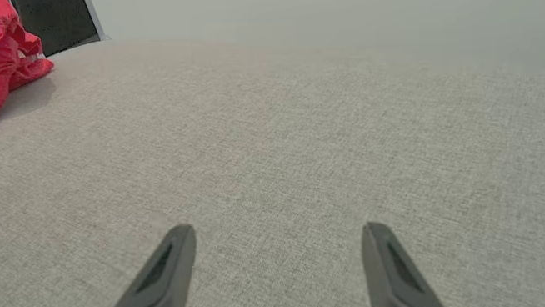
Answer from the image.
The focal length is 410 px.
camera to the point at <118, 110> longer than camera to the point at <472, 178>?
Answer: Yes
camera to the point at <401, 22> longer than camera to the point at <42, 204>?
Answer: Yes
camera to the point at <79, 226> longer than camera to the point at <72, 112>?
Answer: No
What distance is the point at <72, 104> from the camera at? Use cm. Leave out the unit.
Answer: 36.2
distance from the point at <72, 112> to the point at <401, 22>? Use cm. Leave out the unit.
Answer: 45.7
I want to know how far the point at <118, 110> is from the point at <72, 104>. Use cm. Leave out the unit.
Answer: 5.9
